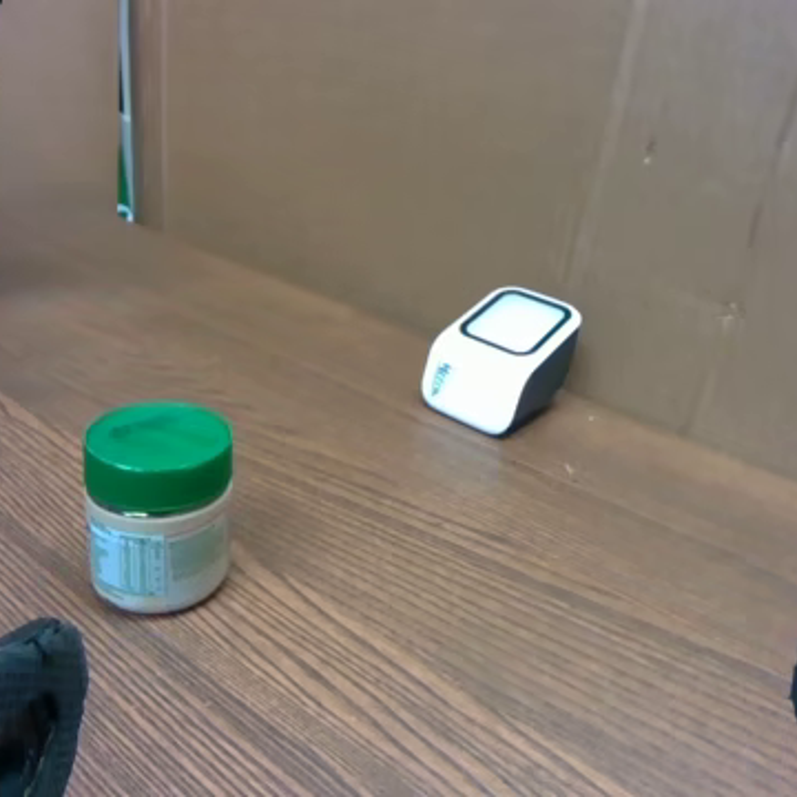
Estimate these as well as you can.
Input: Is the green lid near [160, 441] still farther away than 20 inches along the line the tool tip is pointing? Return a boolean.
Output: False
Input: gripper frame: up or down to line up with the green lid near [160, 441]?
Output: Move the gripper down.
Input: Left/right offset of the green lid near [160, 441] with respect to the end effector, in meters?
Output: Just about 0.138 meters to the left.
